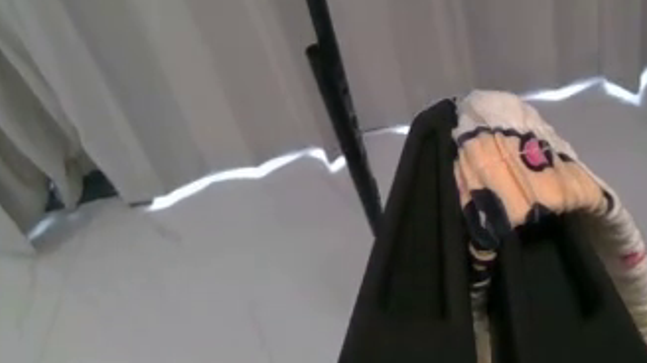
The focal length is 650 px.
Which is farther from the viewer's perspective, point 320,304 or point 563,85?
point 563,85

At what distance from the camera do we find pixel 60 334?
1554 mm

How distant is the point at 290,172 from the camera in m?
1.75

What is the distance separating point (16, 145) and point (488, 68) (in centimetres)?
119.7

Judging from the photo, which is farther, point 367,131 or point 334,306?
point 367,131

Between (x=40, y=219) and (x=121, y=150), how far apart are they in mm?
336

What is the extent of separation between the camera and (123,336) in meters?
1.50

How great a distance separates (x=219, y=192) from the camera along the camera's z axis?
1.77 meters

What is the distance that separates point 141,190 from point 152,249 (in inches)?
7.77

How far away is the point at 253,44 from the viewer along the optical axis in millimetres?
1561

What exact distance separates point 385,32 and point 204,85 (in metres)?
0.47

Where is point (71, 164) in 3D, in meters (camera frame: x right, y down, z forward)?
(-0.658, -0.048, 1.809)

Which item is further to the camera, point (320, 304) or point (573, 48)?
point (573, 48)

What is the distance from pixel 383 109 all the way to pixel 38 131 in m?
0.87

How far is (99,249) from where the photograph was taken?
1.72 metres

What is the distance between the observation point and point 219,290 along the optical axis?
4.984 ft

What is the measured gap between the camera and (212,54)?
5.140 feet

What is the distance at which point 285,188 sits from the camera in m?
1.71

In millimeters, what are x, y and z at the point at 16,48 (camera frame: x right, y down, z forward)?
(-674, -299, 1508)

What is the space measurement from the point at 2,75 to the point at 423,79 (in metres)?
1.00

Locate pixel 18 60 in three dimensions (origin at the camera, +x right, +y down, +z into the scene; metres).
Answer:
(-0.682, -0.277, 1.536)
